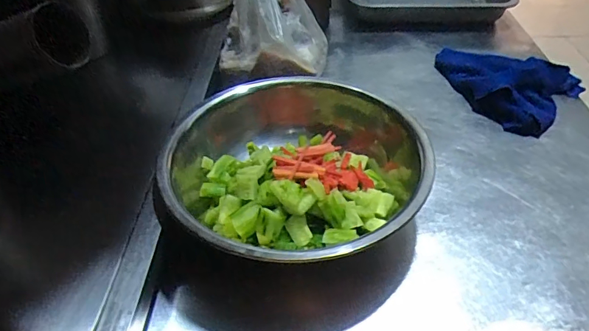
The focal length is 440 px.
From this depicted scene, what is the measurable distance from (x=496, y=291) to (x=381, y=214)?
0.123 m

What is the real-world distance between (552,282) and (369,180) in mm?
188

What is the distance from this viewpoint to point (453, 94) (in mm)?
620

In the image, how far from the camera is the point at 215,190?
0.454 meters

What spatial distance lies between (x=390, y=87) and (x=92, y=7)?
0.441m

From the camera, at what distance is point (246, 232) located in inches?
15.69

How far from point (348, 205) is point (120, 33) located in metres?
0.447

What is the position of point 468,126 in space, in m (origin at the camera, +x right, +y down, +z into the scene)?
(0.227, -0.051, 0.571)

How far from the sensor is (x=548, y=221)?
1.464 feet

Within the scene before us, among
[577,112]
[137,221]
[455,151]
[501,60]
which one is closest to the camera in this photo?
[137,221]

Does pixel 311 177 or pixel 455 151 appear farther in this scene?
pixel 455 151

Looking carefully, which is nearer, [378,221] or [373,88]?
[378,221]

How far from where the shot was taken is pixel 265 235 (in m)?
0.389

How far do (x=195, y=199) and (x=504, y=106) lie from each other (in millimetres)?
403

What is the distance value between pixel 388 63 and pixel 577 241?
1.251ft

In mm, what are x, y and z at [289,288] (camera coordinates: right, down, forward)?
(-4, 114, 408)

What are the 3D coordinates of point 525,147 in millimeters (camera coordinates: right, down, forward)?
(284, -22, 538)

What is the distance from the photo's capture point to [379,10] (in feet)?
2.536

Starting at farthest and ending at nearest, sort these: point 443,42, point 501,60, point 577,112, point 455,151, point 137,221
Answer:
point 443,42, point 501,60, point 577,112, point 455,151, point 137,221

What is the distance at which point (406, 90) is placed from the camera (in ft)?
2.078

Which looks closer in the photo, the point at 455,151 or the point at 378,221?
the point at 378,221

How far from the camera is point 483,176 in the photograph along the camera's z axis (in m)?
0.498

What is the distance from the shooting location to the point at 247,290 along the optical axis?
417 millimetres
